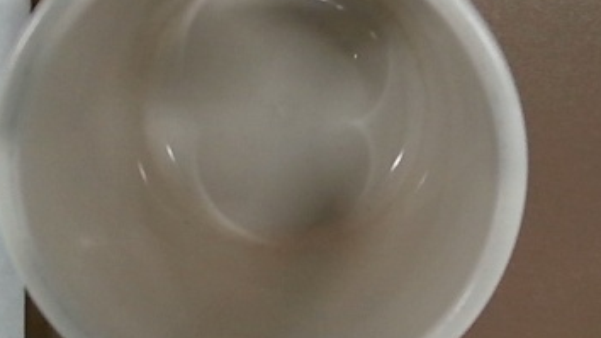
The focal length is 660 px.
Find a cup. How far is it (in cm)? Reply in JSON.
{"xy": [260, 140], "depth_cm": 20.0}
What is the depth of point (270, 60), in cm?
19.5
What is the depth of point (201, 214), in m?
0.201
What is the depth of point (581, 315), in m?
0.203
